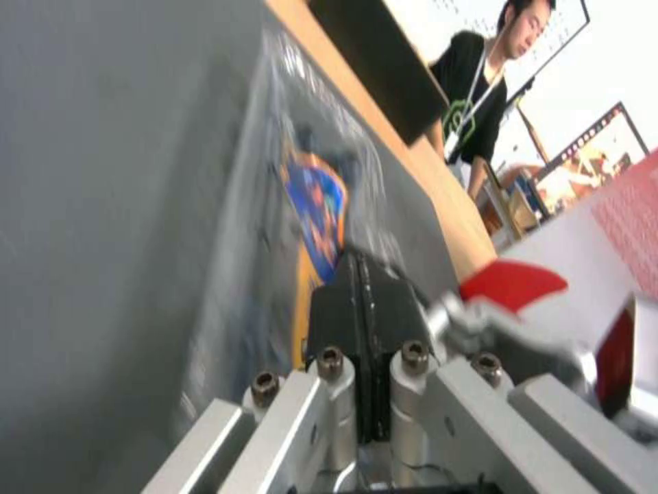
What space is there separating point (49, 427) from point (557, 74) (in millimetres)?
3099

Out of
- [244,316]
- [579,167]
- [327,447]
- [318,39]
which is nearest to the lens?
[327,447]

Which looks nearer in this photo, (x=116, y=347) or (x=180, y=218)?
(x=116, y=347)

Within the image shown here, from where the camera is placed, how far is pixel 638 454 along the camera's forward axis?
0.065 metres

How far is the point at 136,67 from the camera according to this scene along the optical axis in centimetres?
16.1

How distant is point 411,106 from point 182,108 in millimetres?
395

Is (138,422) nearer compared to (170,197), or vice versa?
(138,422)

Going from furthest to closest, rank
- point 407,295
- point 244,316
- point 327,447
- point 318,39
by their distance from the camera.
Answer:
point 318,39 > point 244,316 > point 407,295 > point 327,447

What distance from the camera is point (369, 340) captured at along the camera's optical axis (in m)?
0.104

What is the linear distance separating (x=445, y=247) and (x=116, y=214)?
39.0 cm

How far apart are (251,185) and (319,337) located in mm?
101

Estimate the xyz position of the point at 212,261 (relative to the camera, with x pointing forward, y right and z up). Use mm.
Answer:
(144, -48, -3)

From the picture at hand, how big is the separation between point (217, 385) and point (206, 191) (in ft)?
0.234

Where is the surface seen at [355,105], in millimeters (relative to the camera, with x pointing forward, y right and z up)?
(416, 38, 137)

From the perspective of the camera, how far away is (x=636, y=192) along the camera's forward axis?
287 millimetres

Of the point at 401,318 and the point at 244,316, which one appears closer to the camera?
the point at 401,318

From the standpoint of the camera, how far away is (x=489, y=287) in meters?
0.357

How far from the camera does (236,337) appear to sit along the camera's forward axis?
0.450 ft

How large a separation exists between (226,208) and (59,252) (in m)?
0.072

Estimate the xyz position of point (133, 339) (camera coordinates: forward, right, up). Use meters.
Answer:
(0.106, -0.061, -0.021)

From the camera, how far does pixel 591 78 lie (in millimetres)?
2404

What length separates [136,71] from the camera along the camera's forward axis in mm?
160

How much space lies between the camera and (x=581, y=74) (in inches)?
94.39
